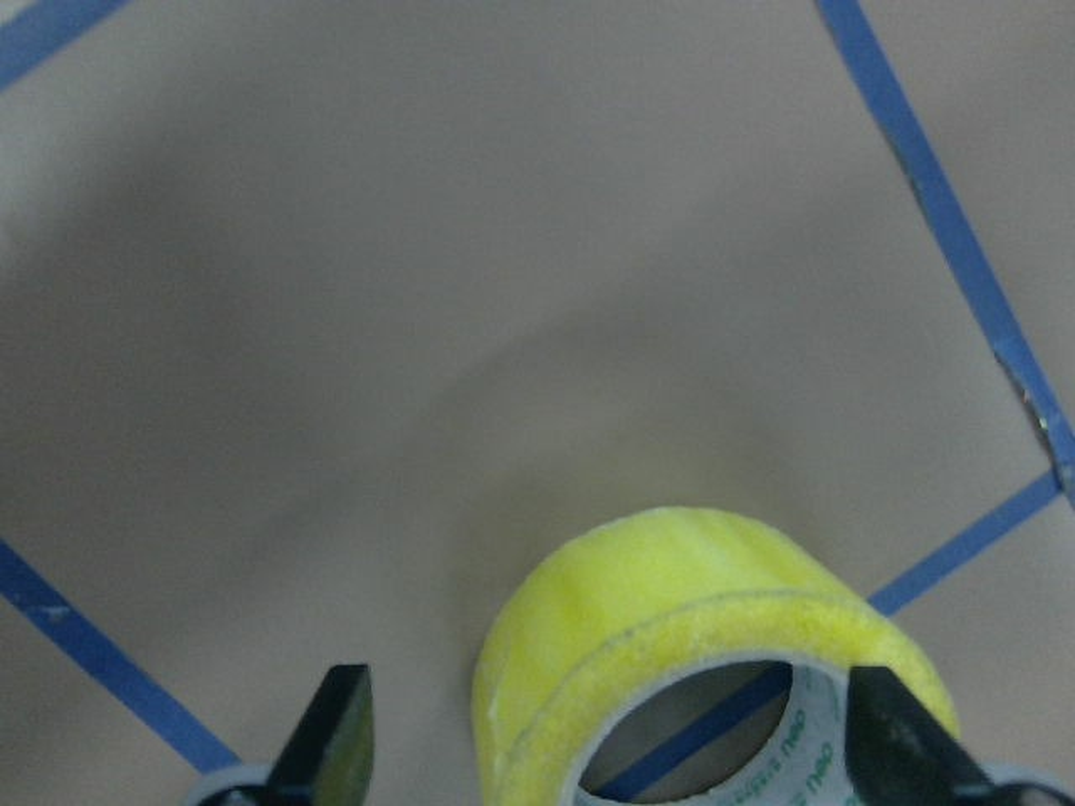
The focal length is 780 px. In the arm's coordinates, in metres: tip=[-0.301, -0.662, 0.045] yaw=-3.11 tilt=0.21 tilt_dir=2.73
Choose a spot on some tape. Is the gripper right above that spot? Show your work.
Tape: at (659, 596)
Where the gripper would land: (600, 680)
Error right in the image ≈ 0.015 m
Error up in the image ≈ 0.014 m
Image right, in the arm's axes = (cos(yaw), sin(yaw)) = (cos(-3.11), sin(-3.11)) = (-1.000, -0.032)
Image up, in the arm's axes = (-sin(yaw), cos(yaw)) = (0.032, -1.000)
Move = error right × image right + error up × image up = 0.015 × (-1.000, -0.032) + 0.014 × (0.032, -1.000) = (-0.015, -0.014) m
Target = tip + move = (-0.301, -0.662) + (-0.015, -0.014) = (-0.316, -0.676) m
Length of the move = √((-0.015)² + (-0.014)²) = 0.021 m
Lined up (within 0.02 m)? 0.021 ≥ 0.02, so no
